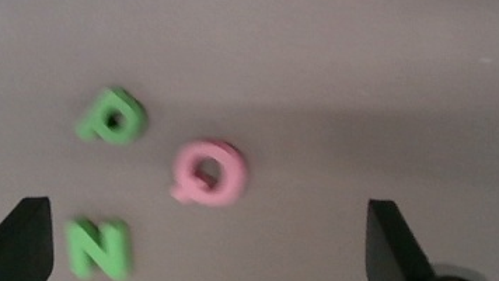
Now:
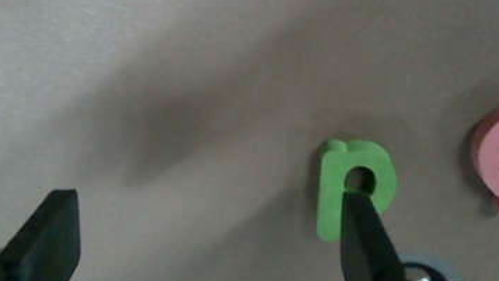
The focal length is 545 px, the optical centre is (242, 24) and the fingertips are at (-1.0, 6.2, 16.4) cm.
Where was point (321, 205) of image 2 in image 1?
[86, 116]
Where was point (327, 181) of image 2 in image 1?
[96, 105]
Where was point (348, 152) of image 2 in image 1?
[117, 98]
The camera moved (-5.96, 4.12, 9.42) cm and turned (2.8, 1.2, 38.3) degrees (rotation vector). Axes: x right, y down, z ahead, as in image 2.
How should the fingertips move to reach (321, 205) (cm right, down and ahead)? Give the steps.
In image 1: (86, 116)
Lens distortion: small
With the camera's turn undone = (86, 116) rotated by (-2.8, -1.2, -38.3) degrees = (173, 225)
Disparity in x = 173 − 321 = -148 px
Pixels from centre = 173 − 242 = -69 px
Depth = (focal length × move right − pixels from centre × move ahead) / disparity = (545 × (-5.96) − (-69) × 9.42) / (-148) = (-3248.2 − (-649.98)) / (-148) = -2598.22 / (-148) = 17.6 cm
Right of the camera = (x − centre x) × depth / focal length = (321 − 242) × 17.6 / 545 = 2.6 cm
Down from the camera = (y − centre y) × depth / focal length = (205 − 24) × 17.6 / 545 = 5.8 cm
Offset = (right, down, depth) − fingertips = (2.6, 5.8, 17.6) − (-1.0, 6.2, 16.4) = (3.6, -0.4, 1.2) cm
Between the fingers? maybe
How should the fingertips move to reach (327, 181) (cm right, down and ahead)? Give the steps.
In image 1: (96, 105)
Lens distortion: small
With the camera's turn undone = (96, 105) rotated by (-2.8, -1.2, -38.3) degrees = (175, 209)
Disparity in x = 175 − 327 = -152 px
Pixels from centre = 175 − 242 = -67 px
Depth = (focal length × move right − pixels from centre × move ahead) / disparity = (545 × (-5.96) − (-67) × 9.42) / (-152) = (-3248.2 − (-631.14)) / (-152) = -2617.06 / (-152) = 17.2 cm
Right of the camera = (x − centre x) × depth / focal length = (327 − 242) × 17.2 / 545 = 2.7 cm
Down from the camera = (y − centre y) × depth / focal length = (181 − 24) × 17.2 / 545 = 5.0 cm
Offset = (right, down, depth) − fingertips = (2.7, 5.0, 17.2) − (-1.0, 6.2, 16.4) = (3.7, -1.2, 0.8) cm
Between the fingers? maybe
